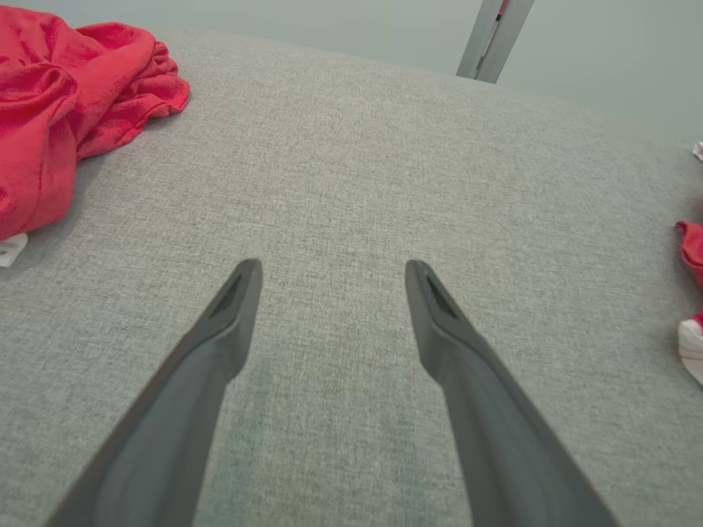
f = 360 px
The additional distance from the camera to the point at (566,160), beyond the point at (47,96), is 0.120 metres.
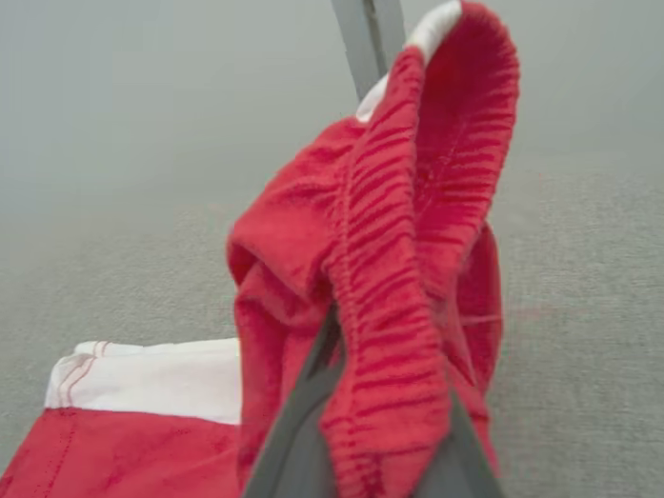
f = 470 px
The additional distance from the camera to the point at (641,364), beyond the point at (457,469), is 0.112 metres.
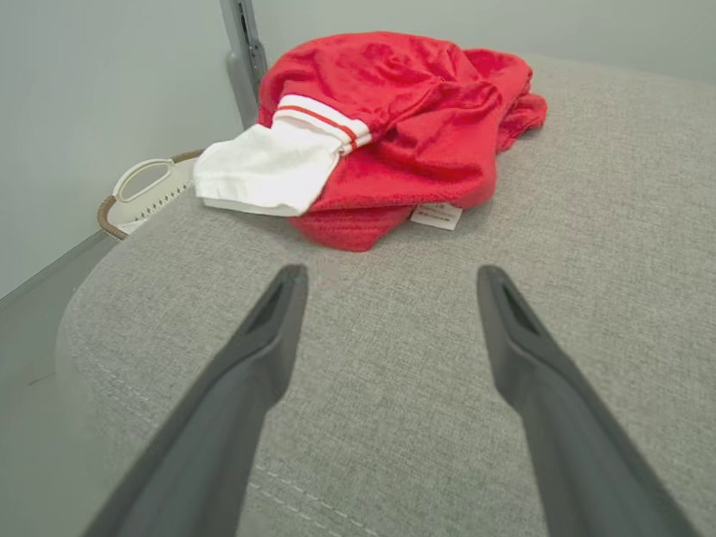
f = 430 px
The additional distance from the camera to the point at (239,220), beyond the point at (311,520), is 0.094 metres.
